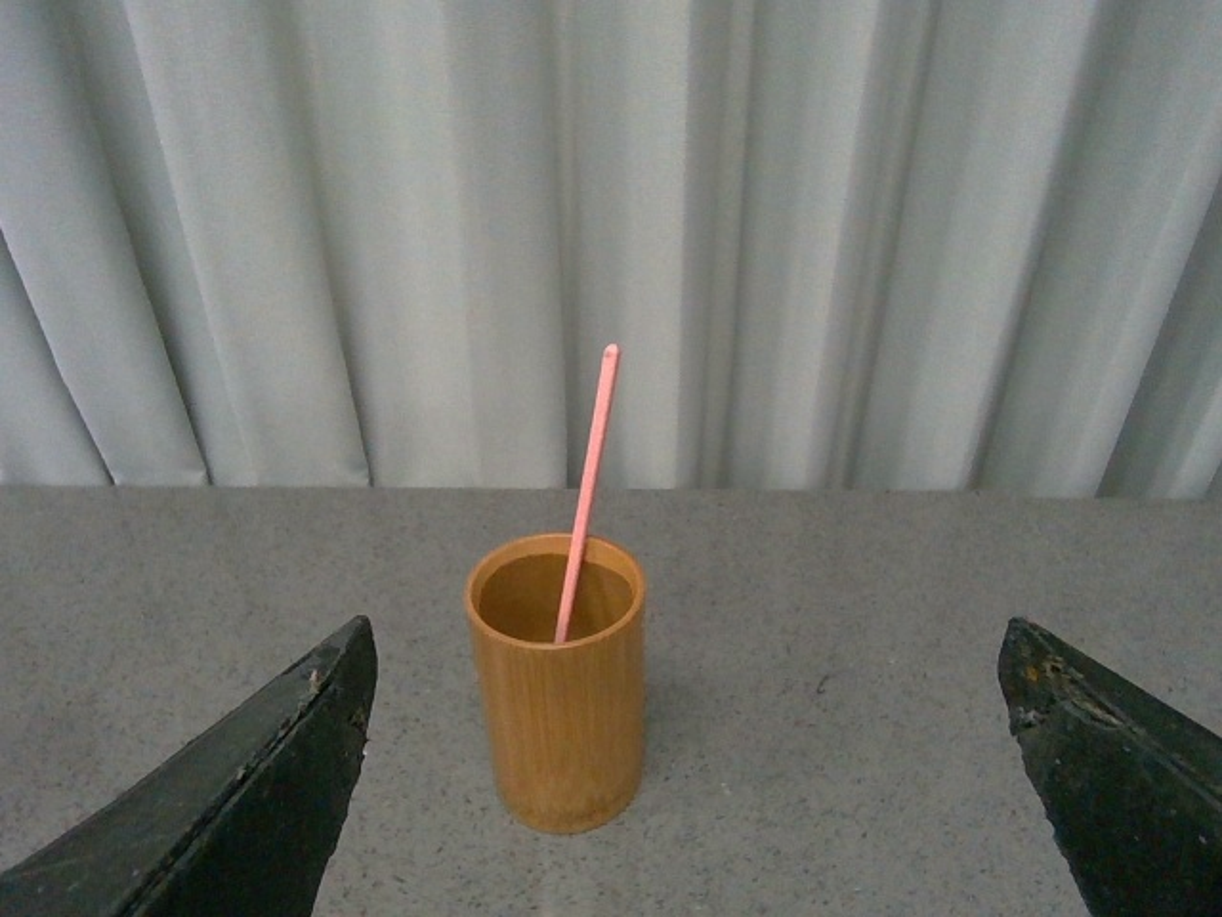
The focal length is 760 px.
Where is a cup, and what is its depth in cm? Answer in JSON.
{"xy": [562, 702], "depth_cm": 32.9}
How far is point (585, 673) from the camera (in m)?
0.325
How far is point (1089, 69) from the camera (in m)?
0.507
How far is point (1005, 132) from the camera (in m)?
0.532
